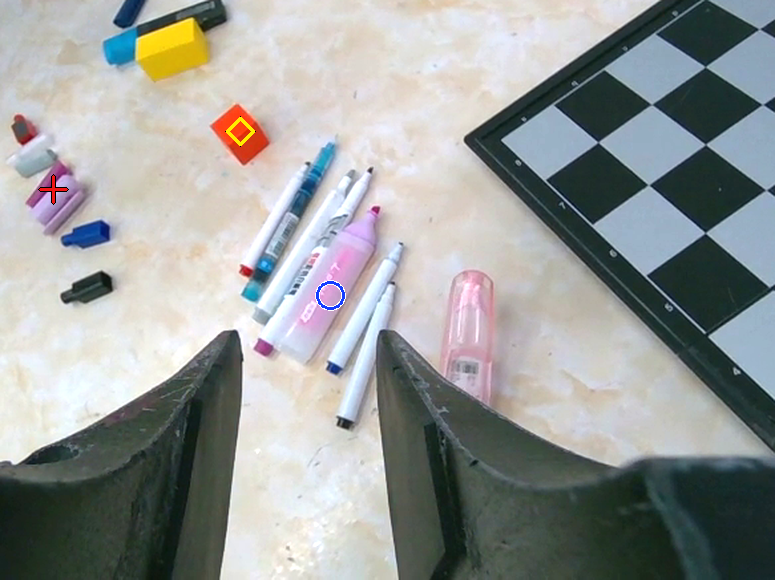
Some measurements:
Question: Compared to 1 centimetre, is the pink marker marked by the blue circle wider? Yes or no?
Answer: yes

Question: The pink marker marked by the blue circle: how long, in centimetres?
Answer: ~10.0 centimetres

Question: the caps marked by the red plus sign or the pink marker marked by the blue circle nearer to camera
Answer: the pink marker

